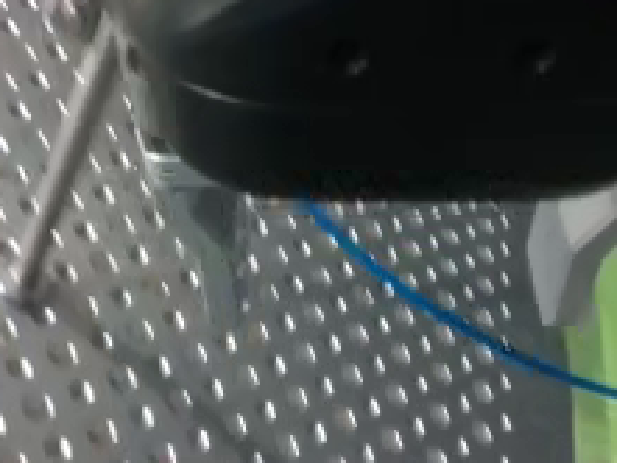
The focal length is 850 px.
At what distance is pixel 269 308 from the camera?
323 millimetres

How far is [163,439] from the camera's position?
0.886 feet

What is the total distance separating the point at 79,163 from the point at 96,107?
22mm

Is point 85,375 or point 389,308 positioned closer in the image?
point 85,375

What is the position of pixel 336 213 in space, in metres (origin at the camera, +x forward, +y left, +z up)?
(0.372, -0.012, 0.008)

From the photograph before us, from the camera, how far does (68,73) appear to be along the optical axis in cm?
34.8

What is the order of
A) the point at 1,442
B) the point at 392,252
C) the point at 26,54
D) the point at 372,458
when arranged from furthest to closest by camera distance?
the point at 392,252, the point at 26,54, the point at 372,458, the point at 1,442

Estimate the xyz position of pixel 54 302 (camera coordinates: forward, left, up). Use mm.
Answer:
(282, 84, -24)

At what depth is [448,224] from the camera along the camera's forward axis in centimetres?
40.3

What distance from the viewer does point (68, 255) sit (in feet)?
0.971

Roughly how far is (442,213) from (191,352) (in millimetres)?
162

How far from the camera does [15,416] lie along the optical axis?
254 millimetres

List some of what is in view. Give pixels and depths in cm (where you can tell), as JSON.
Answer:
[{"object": "cable", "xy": [428, 302]}, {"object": "upright post", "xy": [65, 165], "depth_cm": 23.8}]

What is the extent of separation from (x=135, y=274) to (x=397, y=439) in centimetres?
11.4

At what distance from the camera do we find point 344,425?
30.5 cm

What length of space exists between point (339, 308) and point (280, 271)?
0.093ft

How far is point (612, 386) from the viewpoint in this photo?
0.384 meters

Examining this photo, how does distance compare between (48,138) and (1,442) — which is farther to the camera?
(48,138)
